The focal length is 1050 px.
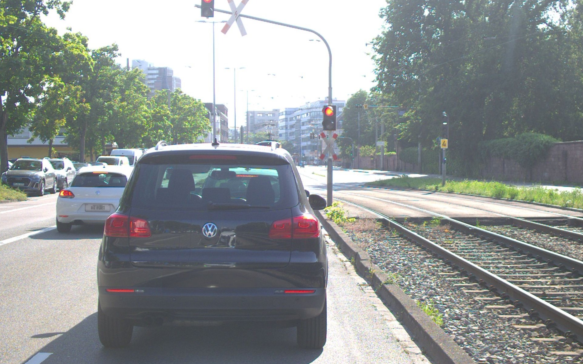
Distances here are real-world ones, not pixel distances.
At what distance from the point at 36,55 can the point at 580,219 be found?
1375 inches

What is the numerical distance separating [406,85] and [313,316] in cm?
6944

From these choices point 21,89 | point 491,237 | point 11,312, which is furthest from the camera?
point 21,89

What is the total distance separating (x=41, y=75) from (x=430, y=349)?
44218 millimetres

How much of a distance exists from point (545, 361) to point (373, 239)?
1204 cm

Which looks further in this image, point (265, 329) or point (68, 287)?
point (68, 287)

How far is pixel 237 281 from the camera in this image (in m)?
7.62

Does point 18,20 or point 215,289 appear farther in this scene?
point 18,20

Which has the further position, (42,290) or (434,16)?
(434,16)

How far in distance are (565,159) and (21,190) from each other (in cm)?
2623

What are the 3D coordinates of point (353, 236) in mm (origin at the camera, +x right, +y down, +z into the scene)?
(1165, 1017, 19760)

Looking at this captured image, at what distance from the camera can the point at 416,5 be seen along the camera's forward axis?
71.8m

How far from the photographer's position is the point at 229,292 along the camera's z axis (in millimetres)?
7618

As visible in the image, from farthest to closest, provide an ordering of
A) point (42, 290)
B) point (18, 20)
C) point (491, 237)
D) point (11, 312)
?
point (18, 20)
point (491, 237)
point (42, 290)
point (11, 312)

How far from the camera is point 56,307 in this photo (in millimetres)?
10726

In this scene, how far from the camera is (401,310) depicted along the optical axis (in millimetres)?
10914

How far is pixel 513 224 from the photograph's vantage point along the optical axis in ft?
82.4

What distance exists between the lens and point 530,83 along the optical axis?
67350 millimetres

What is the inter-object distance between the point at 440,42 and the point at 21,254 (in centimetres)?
6362

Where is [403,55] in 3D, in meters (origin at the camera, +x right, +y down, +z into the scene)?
(8.09, -9.11, 75.82)

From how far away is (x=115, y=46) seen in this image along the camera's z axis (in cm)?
7338

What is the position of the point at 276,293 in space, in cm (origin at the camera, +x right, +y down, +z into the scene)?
(-11, 80, 757)

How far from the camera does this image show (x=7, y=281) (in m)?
13.0
